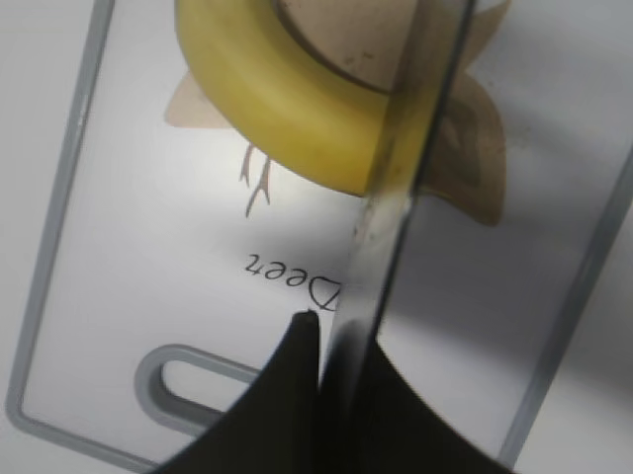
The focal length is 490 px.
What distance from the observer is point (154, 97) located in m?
0.193

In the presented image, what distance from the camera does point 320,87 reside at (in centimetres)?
16.0

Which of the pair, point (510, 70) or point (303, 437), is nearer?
point (303, 437)

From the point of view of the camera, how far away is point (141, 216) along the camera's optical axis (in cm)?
20.1

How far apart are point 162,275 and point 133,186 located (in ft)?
0.127

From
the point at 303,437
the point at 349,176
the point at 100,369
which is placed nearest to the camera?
the point at 303,437

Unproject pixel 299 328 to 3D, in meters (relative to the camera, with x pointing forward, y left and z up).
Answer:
(0.109, 0.004, -0.024)

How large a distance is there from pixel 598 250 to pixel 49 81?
0.745 feet

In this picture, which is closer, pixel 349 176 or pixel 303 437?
pixel 303 437

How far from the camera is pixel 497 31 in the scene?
17.8 centimetres

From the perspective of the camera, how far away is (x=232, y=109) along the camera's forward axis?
169mm

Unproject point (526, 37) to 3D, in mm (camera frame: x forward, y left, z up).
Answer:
(178, -76, 67)

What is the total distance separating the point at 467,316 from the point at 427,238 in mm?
36

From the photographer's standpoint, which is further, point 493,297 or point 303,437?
point 493,297

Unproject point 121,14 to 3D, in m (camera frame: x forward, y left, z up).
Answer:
(0.190, 0.076, 0.080)

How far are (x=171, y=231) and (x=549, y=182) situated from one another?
150 mm

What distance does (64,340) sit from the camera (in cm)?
21.3

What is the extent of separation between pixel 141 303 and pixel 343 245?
0.089 meters

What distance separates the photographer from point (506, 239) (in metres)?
0.190

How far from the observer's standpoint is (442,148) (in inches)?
7.31

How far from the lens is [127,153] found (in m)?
0.198

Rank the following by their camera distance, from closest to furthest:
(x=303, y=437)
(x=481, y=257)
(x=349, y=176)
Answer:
(x=303, y=437) → (x=349, y=176) → (x=481, y=257)

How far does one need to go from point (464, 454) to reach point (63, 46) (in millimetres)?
205
